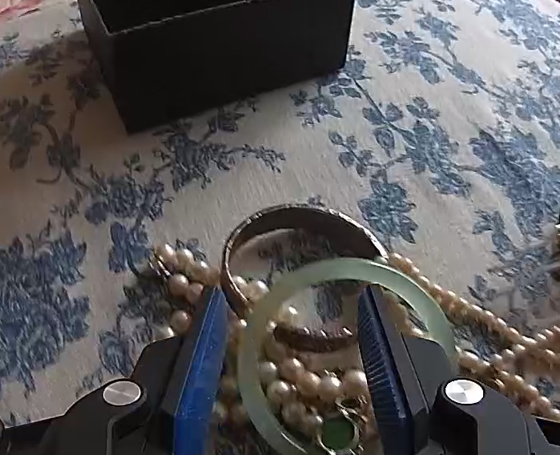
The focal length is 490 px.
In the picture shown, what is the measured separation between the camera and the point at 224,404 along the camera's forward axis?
0.492 ft

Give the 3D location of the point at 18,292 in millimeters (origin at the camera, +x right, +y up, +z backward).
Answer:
(-102, -28, -173)

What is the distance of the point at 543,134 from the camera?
0.788ft

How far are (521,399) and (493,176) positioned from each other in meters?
0.111

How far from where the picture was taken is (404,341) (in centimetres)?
9.2

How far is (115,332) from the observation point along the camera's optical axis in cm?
16.7

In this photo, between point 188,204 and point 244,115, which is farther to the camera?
point 244,115

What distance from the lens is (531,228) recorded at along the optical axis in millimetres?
201

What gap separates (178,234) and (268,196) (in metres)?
0.041

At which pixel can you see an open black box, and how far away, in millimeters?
(215, 17), 200 millimeters

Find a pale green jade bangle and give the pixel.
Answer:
(419,303)

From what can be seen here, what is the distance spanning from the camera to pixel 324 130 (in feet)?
0.768

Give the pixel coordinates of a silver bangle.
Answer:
[295,225]

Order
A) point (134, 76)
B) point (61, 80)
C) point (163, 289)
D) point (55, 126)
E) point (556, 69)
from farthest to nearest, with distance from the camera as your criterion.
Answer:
1. point (556, 69)
2. point (61, 80)
3. point (55, 126)
4. point (134, 76)
5. point (163, 289)

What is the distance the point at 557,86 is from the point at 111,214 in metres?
0.273

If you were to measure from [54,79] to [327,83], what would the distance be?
0.517 feet

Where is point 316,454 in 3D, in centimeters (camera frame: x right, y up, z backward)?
(1.0, -6.6, -13.3)

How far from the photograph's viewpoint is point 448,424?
7.3cm

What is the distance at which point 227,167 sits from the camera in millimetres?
218

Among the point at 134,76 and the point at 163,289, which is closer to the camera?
the point at 163,289
